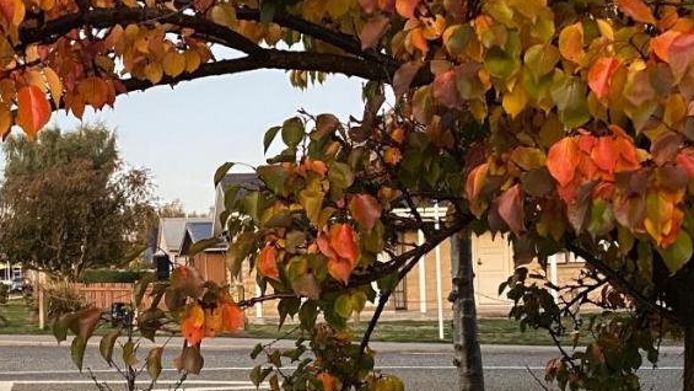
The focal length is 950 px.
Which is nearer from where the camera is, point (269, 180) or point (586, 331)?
point (269, 180)

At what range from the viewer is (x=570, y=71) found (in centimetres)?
223

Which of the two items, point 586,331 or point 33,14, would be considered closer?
point 33,14

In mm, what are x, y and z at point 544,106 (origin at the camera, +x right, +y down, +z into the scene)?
(440, -197, 2223)

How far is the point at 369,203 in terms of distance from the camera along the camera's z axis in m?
2.63

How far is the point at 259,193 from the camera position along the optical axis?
2862 mm

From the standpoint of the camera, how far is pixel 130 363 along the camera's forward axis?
2.83 m

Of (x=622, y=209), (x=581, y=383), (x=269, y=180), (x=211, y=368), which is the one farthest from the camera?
(x=211, y=368)

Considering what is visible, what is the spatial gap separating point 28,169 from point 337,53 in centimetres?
3504

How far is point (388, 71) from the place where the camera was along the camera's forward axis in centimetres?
311

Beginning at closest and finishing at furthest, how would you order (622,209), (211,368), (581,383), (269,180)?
1. (622,209)
2. (269,180)
3. (581,383)
4. (211,368)

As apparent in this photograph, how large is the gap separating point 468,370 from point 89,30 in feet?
16.1

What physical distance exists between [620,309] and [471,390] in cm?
129

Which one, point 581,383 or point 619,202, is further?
point 581,383

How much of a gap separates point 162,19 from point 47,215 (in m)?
26.4

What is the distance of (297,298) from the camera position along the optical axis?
3107mm

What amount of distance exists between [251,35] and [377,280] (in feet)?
3.48

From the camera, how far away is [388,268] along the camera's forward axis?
3241 millimetres

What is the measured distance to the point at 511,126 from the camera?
2575 mm

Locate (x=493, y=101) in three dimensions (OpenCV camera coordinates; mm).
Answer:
(395, -255, 2698)

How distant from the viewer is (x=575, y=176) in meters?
2.03

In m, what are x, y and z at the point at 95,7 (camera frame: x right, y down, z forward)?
(-0.77, -0.57, 2.86)

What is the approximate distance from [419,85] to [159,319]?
3.22 feet
